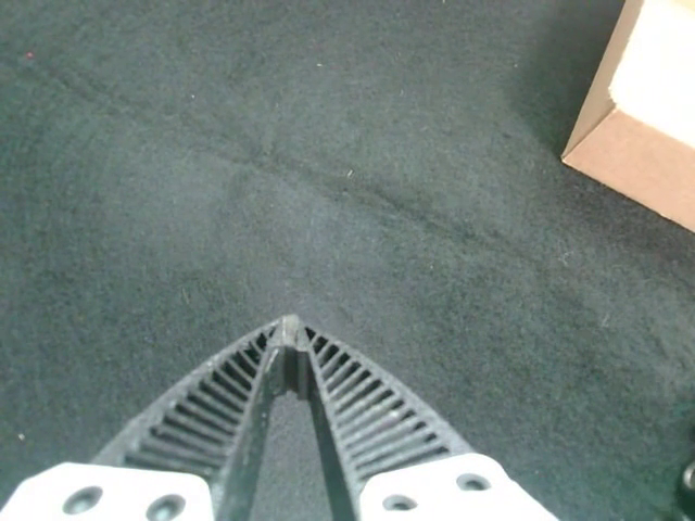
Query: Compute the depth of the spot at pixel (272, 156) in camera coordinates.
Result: ~19.7 cm
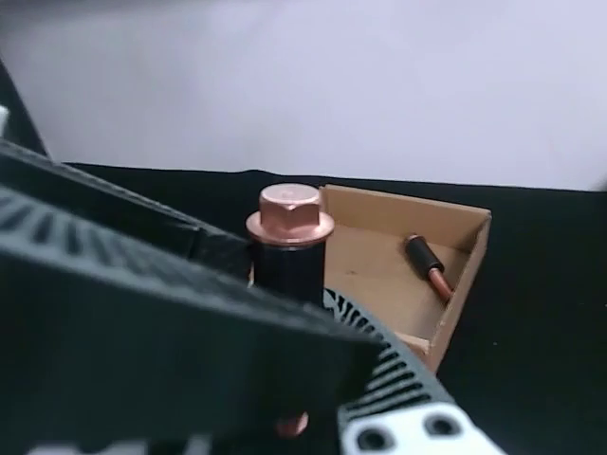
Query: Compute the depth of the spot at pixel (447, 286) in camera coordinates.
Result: ~33.4 cm
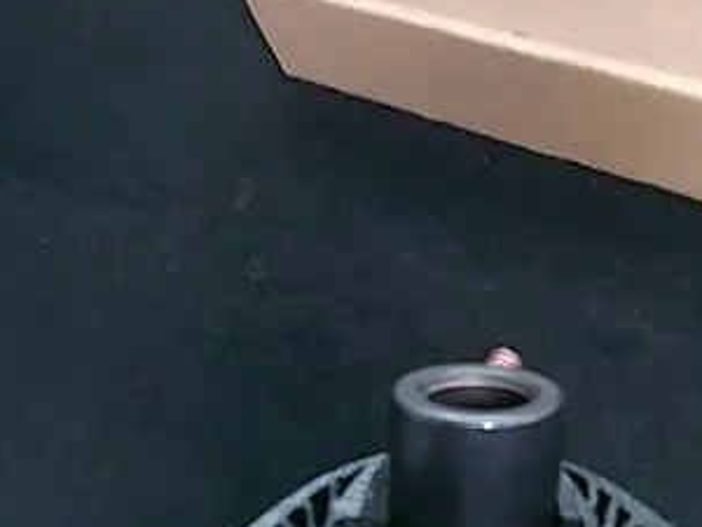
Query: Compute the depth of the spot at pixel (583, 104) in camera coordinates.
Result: ~26.9 cm
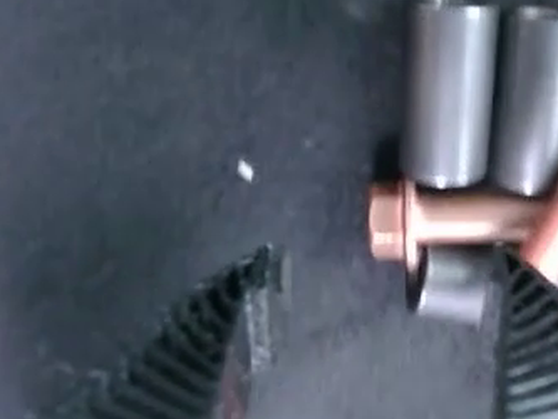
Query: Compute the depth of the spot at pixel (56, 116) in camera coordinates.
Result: ~17.1 cm
